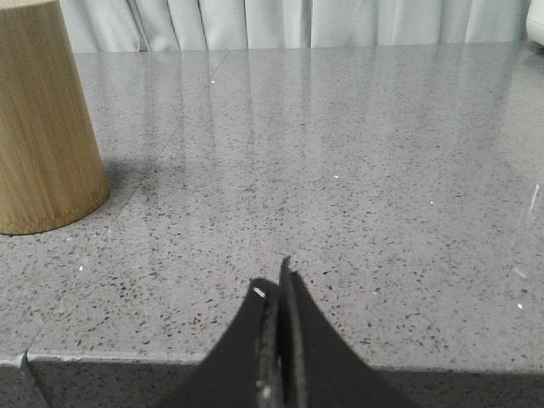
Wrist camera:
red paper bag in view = NO
